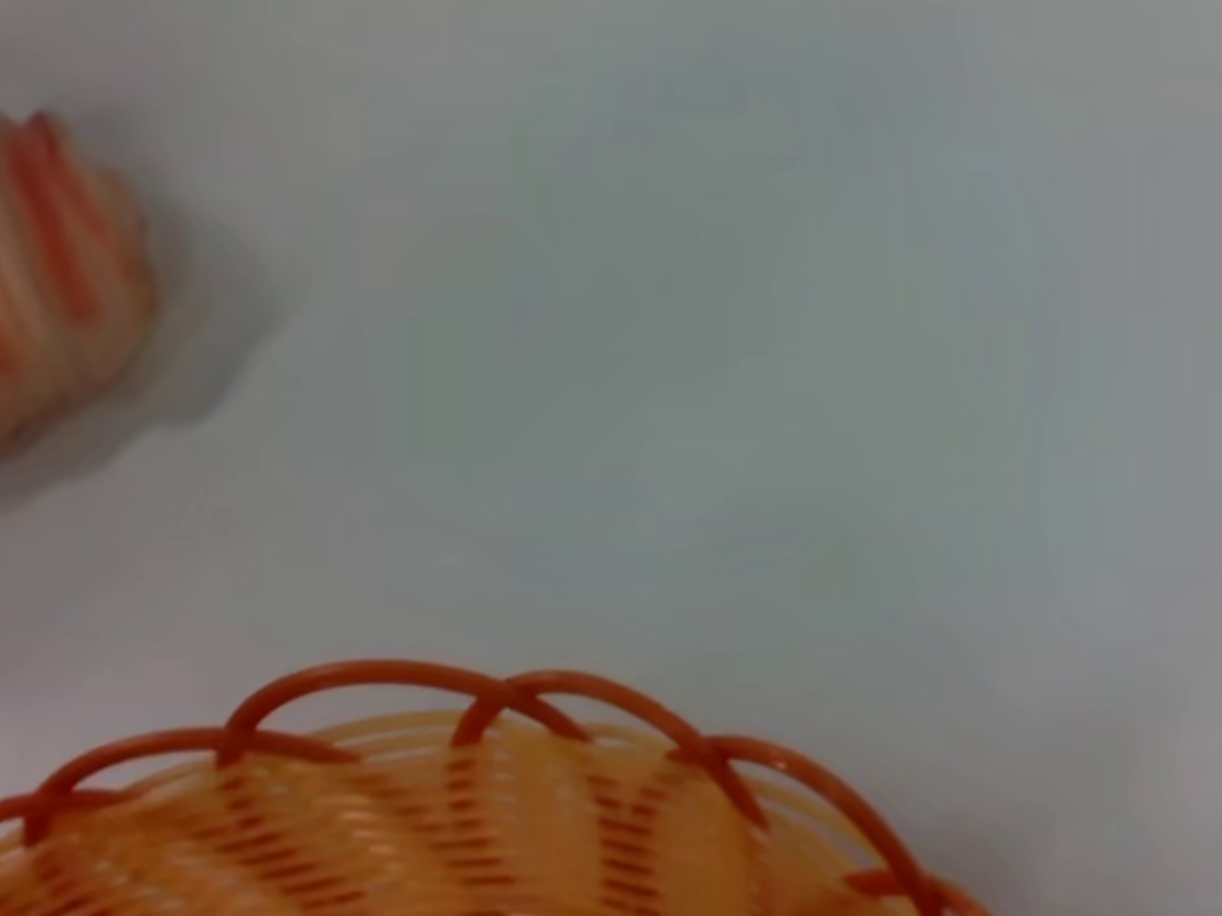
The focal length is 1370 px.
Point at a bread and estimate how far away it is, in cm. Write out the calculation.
Position in the image: (21, 277)
Edge pixels: (45, 114), (45, 427)
Apparent span = 427 - 114 = 313 px
Physical span ≈ 6.1 cm
Distance from the camera = focal length · physical span / apparent span = 1370 · 6.1 / 313 = 26.7 cm
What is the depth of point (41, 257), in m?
0.26
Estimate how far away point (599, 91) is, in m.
0.29
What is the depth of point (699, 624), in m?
0.24
